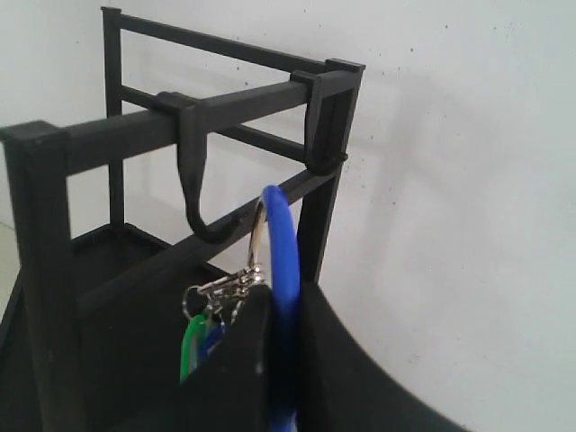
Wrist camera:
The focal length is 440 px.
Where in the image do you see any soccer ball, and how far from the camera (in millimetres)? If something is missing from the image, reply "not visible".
not visible
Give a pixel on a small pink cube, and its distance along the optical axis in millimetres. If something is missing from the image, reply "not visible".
not visible
